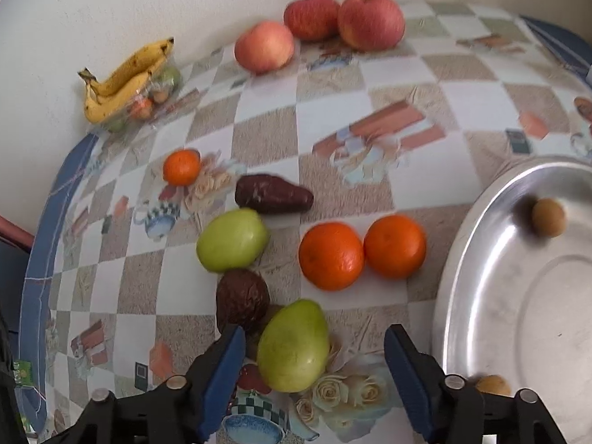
A horizontal line sweeps down the photo from the top edge. Which of the small orange at (331, 259) or the green apple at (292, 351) does it touch first? -> the small orange
Gust hitting the steel plate at (531, 313) on its outward-facing side: would it move left or right in the photo? -> left
